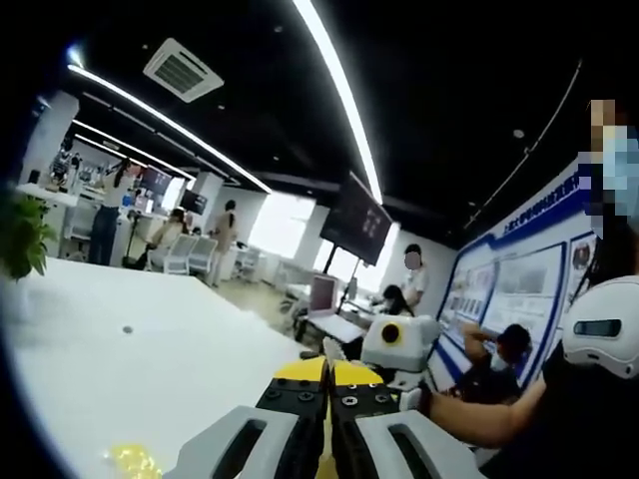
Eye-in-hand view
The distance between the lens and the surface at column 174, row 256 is 2.02 meters.
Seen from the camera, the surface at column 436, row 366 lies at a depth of 2.68 meters.
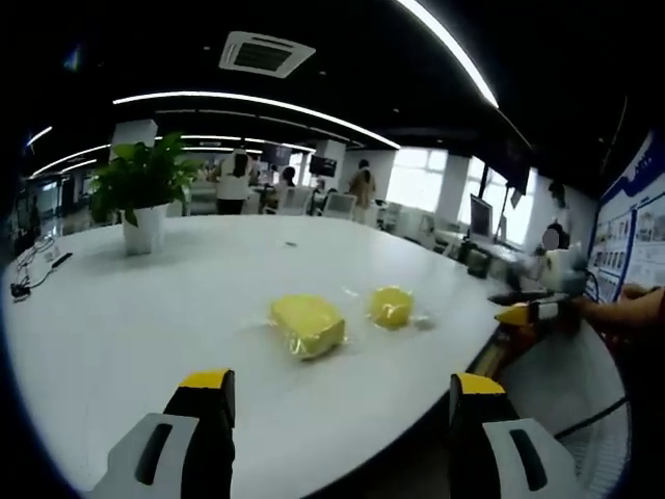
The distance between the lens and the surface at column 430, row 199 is 4.82 meters.
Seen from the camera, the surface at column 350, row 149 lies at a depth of 6.15 meters.
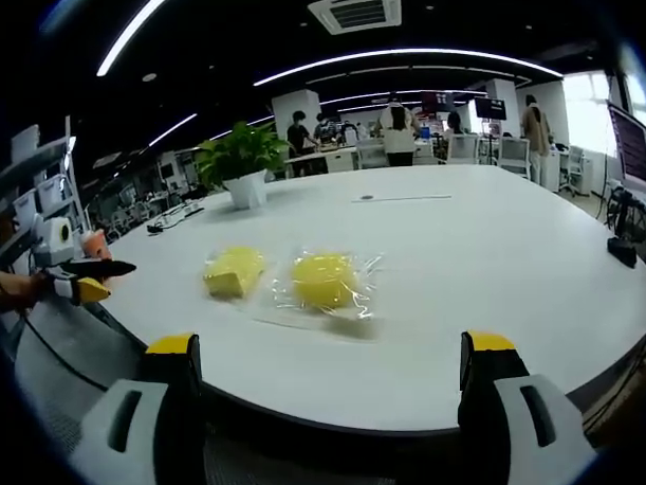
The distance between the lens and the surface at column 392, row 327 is 0.22 meters.
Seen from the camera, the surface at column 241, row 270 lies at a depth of 0.32 meters.
